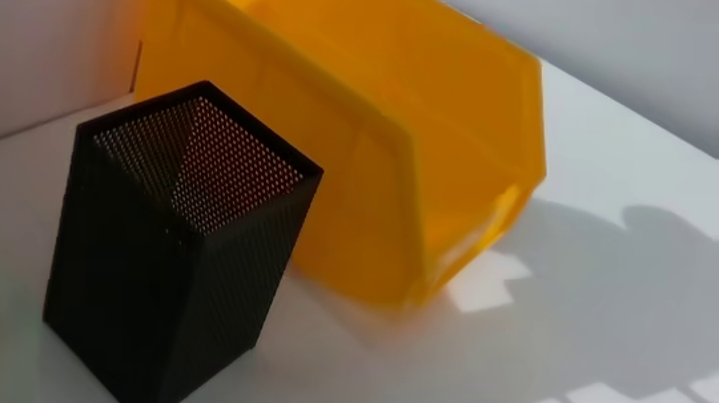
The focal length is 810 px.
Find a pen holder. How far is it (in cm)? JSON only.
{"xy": [180, 256], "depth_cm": 29.2}
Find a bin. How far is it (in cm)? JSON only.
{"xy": [373, 128], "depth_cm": 36.5}
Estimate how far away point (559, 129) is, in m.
0.643
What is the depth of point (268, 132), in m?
0.339
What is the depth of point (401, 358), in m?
0.404
